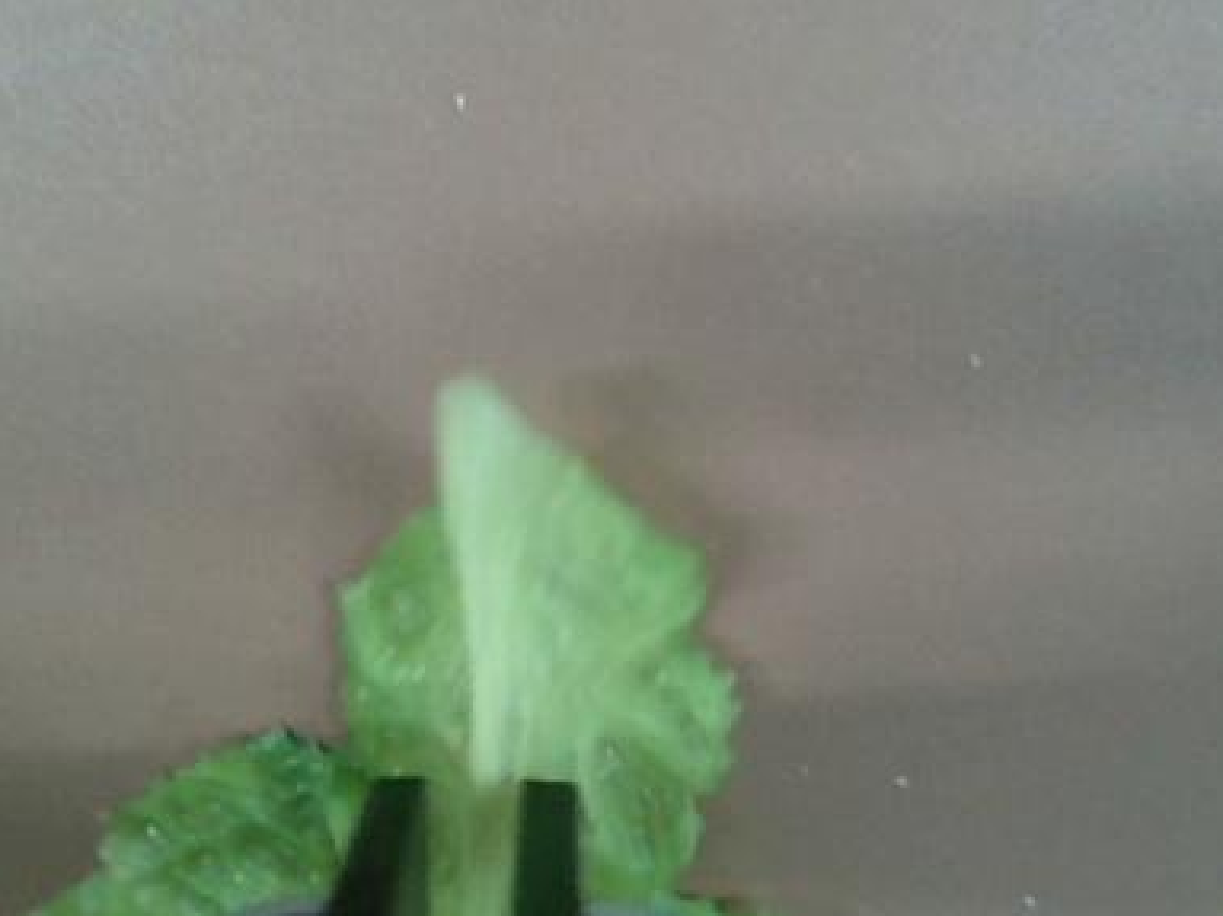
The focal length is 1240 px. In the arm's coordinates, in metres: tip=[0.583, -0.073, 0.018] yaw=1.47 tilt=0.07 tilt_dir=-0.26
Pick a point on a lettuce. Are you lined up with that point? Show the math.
Lettuce: at (522, 643)
Going straight down, the gripper lands at: (479, 860)
Gap right in the picture ~ 0.006 m
Gap up in the picture ~ 0.028 m
Picture right, in the arm's axes = (cos(yaw), sin(yaw)) = (cos(1.47), sin(1.47)) = (0.101, 0.995)
Picture up, in the arm's axes = (-sin(yaw), cos(yaw)) = (-0.995, 0.101)
Move = gap right * picture right + gap up * picture up = 0.006 * (0.101, 0.995) + 0.028 * (-0.995, 0.101) = (-0.027, 0.009) m
Target = tip + move = (0.583, -0.073) + (-0.027, 0.009) = (0.556, -0.064) m
Distance to move = sqrt((-0.027)**2 + 0.009**2) = 0.028 m
Lined up (within 0.02 m)? 0.028 >= 0.02, so no
